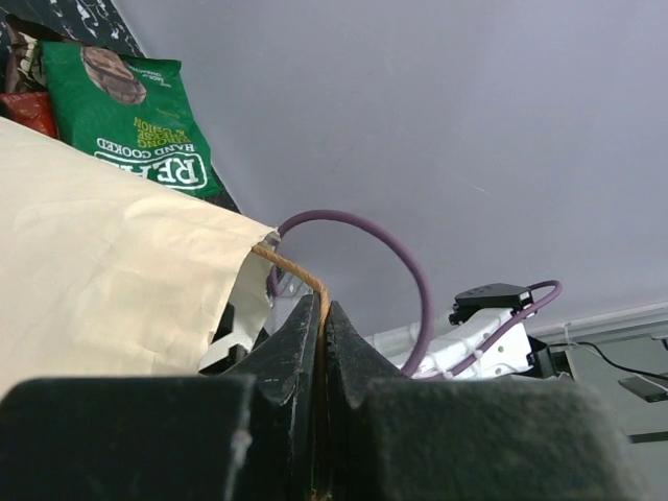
What is the depth value of pixel 515,100, in centimetres? -> About 58.8 centimeters.
How much is the distance from pixel 195,152 to pixel 375,152, in centimetres? -> About 29.5 centimeters.
Find the distance between pixel 392,191 and the camera. Report lengths in centimetres. -> About 71.0 centimeters.
Distance of pixel 195,152 from the lens, in centimetres? -> About 53.1 centimeters.
